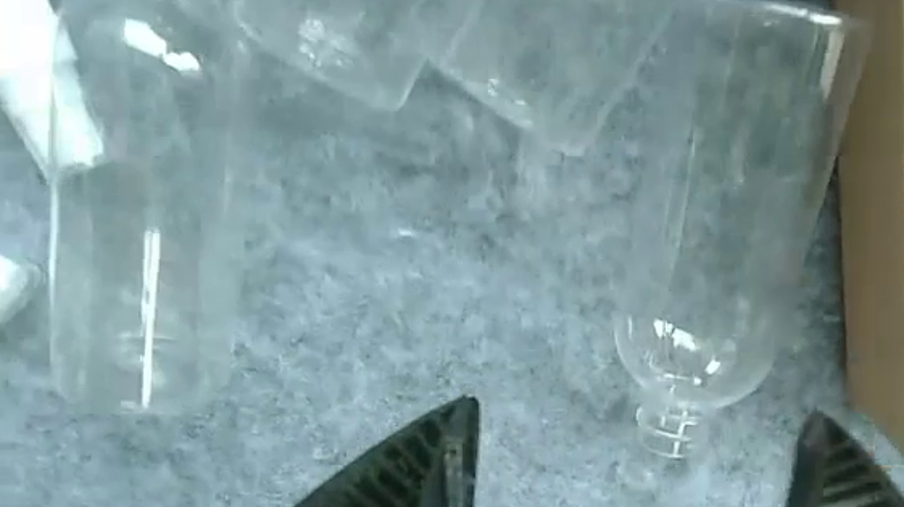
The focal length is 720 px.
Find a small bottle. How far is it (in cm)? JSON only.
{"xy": [147, 224], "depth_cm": 19.6}
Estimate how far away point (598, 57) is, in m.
0.185
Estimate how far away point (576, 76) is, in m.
0.186
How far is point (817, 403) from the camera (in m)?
0.215
